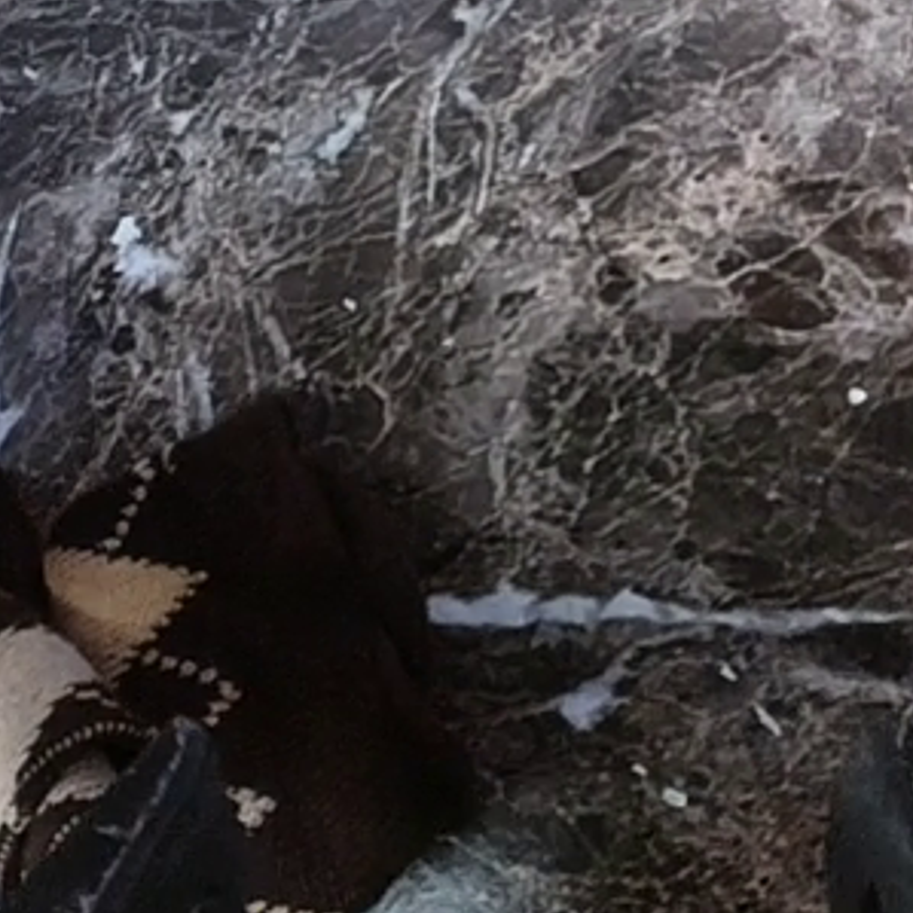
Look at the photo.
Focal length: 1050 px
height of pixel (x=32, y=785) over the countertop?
approx. 45 millimetres
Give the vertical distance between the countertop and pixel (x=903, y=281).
approx. 0 millimetres
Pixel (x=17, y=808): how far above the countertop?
approx. 46 millimetres
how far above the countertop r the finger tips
approx. 69 millimetres
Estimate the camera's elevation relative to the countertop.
approx. 153 millimetres
